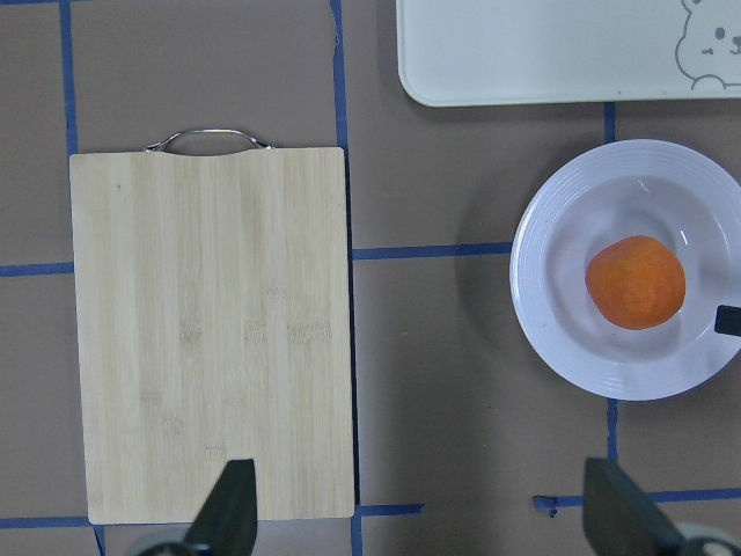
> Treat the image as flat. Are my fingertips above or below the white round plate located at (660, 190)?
Below
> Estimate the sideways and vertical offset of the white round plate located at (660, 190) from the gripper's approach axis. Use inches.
Right by 9.3 in, up by 4.0 in
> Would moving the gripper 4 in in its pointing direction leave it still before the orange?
Yes
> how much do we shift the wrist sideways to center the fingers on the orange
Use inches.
Right by 7.6 in
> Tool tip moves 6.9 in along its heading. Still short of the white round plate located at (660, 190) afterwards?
Yes
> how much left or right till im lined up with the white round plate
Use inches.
Right by 9.3 in
